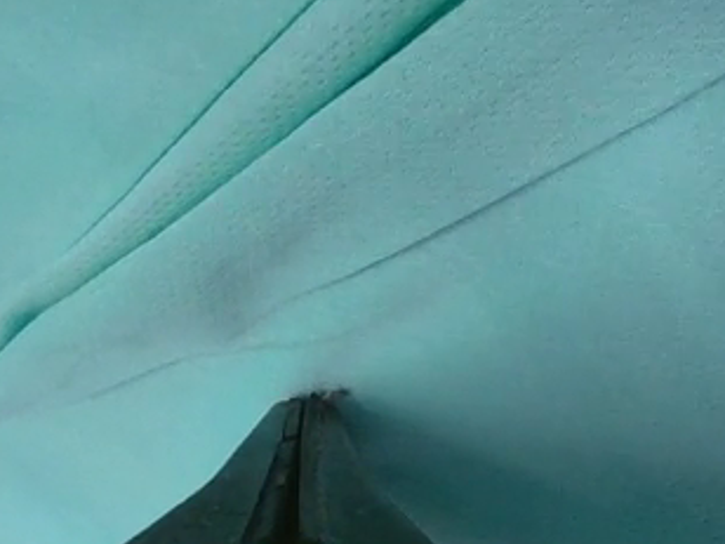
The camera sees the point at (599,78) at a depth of 0.11m.
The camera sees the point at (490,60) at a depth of 0.11m.
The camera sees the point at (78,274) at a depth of 0.16m.
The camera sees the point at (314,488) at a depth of 0.11m.
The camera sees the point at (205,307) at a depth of 0.14m.
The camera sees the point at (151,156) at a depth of 0.14m.
